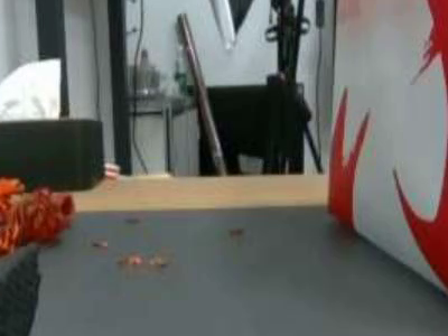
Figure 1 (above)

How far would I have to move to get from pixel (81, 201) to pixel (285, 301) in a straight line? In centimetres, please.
Estimated: 43.4 centimeters.
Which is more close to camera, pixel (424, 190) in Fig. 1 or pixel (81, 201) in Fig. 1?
The nearer one is pixel (424, 190) in Fig. 1.
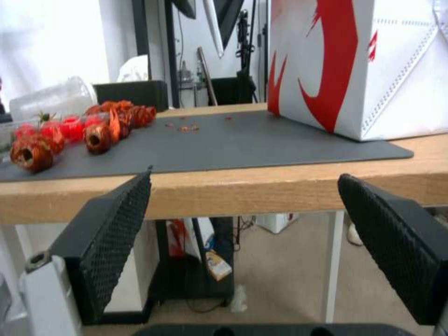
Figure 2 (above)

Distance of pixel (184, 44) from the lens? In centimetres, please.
Close to 273.7 centimeters.
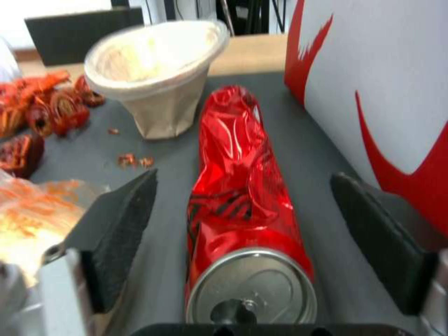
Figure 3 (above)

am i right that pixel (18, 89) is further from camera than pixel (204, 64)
Yes
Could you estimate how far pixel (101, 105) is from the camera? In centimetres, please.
Its depth is about 31.0 centimeters.
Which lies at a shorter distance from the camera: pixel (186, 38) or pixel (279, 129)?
It looks like pixel (279, 129) is nearer.
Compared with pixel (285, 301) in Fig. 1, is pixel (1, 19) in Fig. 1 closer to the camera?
No
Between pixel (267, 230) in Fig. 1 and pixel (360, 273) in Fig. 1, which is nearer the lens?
Pixel (360, 273) in Fig. 1, it seems.
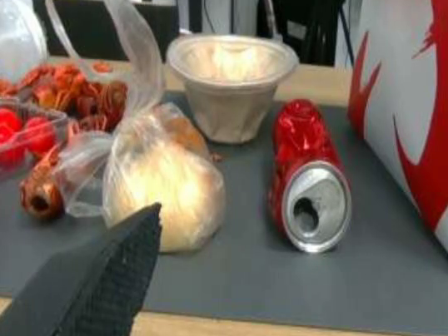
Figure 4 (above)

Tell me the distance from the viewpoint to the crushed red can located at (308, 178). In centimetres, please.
29.1 centimeters, roughly.
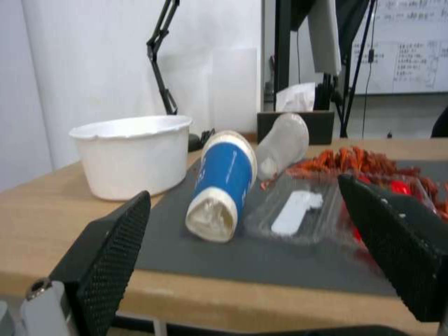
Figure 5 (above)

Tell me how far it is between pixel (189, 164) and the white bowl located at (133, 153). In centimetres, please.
Close to 22.1 centimeters.
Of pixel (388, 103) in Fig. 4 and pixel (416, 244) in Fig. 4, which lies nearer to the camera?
It looks like pixel (416, 244) in Fig. 4 is nearer.
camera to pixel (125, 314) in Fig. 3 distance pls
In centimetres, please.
12.2 centimeters from the camera.
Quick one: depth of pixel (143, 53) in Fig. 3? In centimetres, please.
Looks like 31.4 centimeters.
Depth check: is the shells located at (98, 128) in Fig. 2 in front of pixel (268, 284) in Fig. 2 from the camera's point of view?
Yes
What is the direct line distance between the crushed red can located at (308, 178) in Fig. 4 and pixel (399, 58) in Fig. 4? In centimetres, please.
Close to 13.5 centimeters.
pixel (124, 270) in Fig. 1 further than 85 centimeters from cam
No
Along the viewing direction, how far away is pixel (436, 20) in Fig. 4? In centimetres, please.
28.8 centimeters, roughly.
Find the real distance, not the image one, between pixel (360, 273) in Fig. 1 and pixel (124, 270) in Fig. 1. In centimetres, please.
Just about 18.1 centimeters.
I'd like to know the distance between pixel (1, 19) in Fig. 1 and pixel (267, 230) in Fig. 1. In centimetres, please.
My estimate is 68.8 centimeters.
